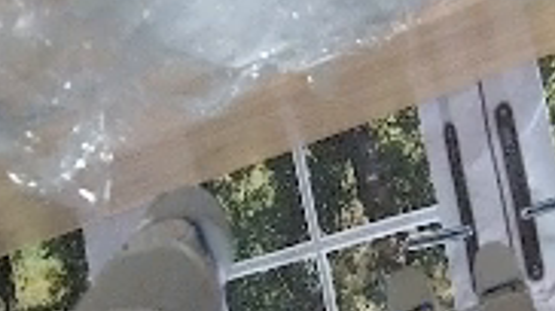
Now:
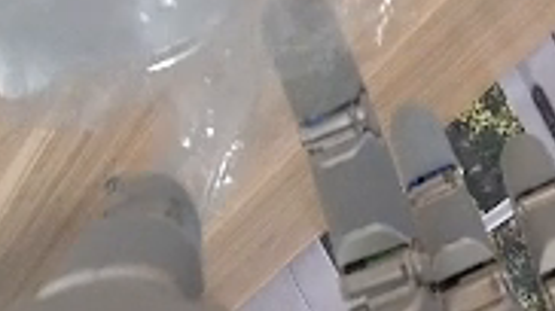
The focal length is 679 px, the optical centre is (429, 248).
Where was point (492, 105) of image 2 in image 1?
[404, 123]
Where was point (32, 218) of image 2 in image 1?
out of view
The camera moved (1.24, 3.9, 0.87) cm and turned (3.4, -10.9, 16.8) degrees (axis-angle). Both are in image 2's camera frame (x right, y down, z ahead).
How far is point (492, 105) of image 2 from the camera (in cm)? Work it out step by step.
In image 1: (404, 123)
Lens distortion: small, but non-square pixels can throw off triangulation
Depth ≈ 53.8 cm
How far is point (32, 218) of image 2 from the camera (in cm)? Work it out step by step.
In image 1: out of view, so can't triangulate
Depth ≈ 31.7 cm
